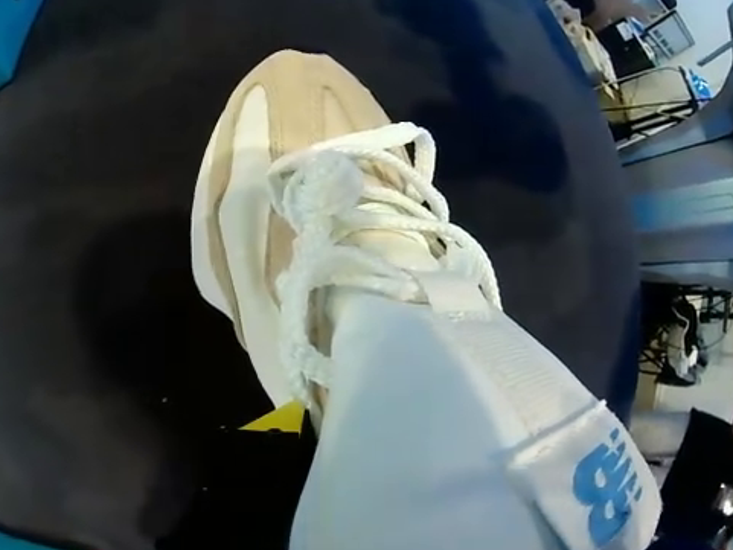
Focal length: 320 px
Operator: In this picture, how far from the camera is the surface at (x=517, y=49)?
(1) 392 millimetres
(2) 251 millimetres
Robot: 2
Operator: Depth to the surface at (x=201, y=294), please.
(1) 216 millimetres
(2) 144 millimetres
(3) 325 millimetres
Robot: 2
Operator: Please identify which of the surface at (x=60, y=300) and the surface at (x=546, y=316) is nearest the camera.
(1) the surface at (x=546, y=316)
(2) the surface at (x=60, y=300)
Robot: 2
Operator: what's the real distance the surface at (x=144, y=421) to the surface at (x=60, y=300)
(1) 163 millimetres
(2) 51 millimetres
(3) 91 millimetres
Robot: 3
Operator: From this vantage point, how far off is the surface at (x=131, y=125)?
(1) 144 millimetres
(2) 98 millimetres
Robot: 1
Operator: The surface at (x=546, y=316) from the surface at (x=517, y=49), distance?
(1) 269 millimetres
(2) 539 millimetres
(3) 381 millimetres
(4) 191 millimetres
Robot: 1
